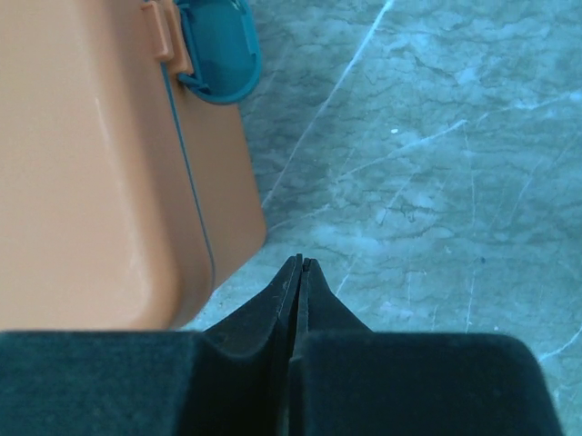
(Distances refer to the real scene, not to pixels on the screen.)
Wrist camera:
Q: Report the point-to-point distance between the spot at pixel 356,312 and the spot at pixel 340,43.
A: Just about 18.5 centimetres.
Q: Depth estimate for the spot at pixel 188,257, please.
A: Estimated at 13.7 centimetres.
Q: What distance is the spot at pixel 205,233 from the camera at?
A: Somewhere near 15.3 centimetres.
